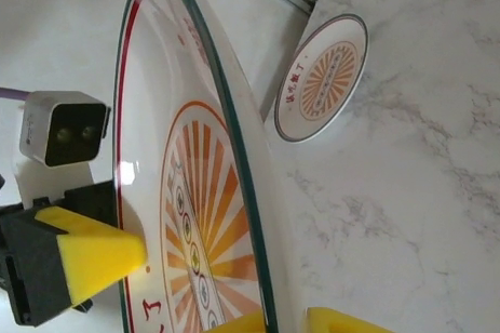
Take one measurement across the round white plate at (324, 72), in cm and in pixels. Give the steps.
Real size: about 19.6 cm
Edges: (290, 141), (353, 15)
Size in pixels = sqrt((353 - 290)^2 + (141 - 15)^2) = 141 px
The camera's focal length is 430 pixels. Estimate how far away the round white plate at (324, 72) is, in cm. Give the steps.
Depth = focal length * real size / size in pixels = 430 * 19.6 / 141 = 59.8 cm
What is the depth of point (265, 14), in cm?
79.5
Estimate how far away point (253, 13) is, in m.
0.782
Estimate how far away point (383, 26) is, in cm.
56.1
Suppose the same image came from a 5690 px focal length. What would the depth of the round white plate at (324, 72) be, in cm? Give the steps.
Depth = focal length * real size / size in pixels = 5690 * 19.6 / 141 = 791.0 cm
